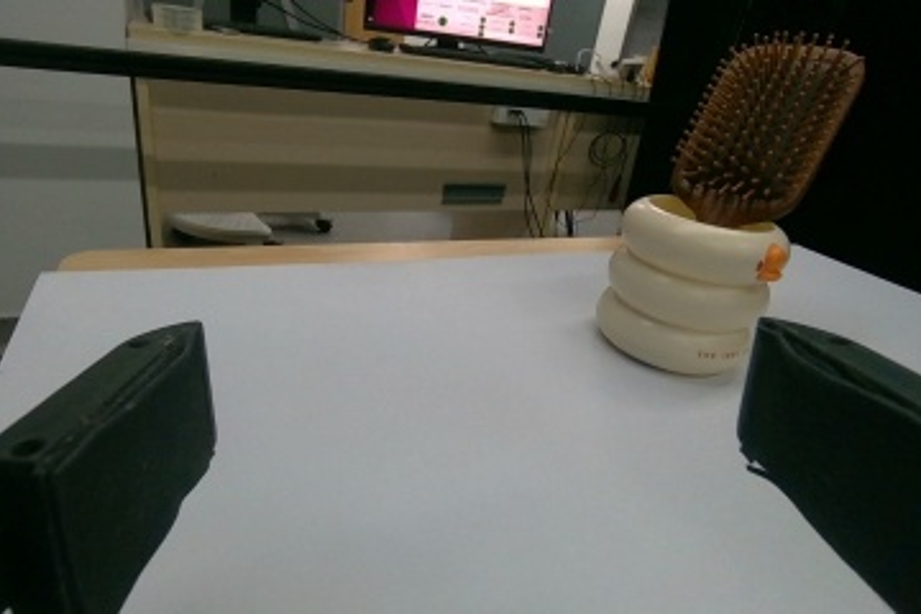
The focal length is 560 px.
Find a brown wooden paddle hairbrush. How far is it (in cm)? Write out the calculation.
Pixel: (784, 88)
Edges: (705, 98), (821, 158)
Size in the image = sqrt((821 - 705)^2 + (158 - 98)^2) = 131 px
Real size ≈ 8.0 cm
Distance = focal length * real size / size in the image = 560 * 8.0 / 131 = 34.2 cm
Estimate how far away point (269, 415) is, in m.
0.27
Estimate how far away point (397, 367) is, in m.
0.33
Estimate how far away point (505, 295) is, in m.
0.44
